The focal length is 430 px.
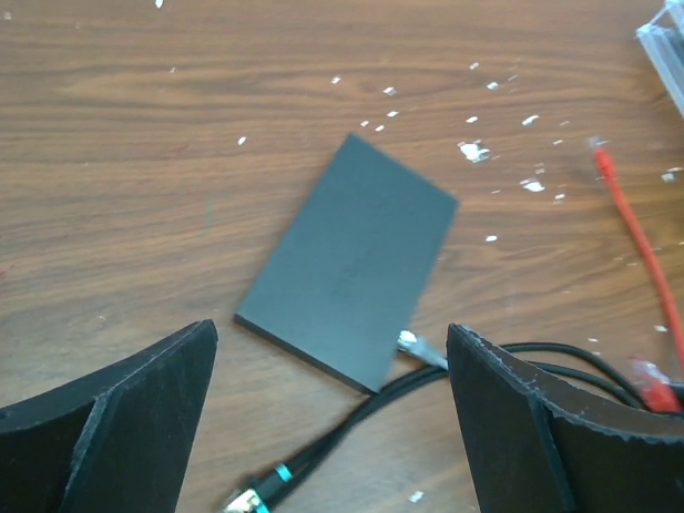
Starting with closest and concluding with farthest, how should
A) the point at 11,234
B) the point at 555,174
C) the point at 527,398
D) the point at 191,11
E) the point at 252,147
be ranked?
the point at 527,398 → the point at 11,234 → the point at 252,147 → the point at 191,11 → the point at 555,174

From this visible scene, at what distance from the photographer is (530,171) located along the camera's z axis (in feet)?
1.294

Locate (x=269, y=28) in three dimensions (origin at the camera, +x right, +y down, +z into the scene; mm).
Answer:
(-61, -192, 365)

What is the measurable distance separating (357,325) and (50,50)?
11.19 inches

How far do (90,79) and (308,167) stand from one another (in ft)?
0.535

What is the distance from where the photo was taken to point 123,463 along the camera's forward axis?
88mm

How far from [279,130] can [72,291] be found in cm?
18.0

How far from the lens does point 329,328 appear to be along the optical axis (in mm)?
267

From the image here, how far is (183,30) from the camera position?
34.0 cm

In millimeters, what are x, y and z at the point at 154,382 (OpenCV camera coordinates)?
(-44, 30, 102)

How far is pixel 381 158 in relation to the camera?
320 mm

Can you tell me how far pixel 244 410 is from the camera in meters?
0.261

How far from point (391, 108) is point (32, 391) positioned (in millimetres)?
322

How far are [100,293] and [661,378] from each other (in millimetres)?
299

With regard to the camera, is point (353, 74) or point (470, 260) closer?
point (470, 260)

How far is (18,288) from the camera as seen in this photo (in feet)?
0.822

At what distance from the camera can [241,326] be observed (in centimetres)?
27.7

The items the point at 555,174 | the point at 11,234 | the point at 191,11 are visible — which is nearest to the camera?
the point at 11,234

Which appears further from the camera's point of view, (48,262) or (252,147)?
(252,147)

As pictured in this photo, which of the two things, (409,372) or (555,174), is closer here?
(409,372)

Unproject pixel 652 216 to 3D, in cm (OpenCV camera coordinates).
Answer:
(31.1, -4.0, 42.1)

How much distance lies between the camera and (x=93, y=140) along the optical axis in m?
0.291

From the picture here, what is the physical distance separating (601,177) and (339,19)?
0.965 ft
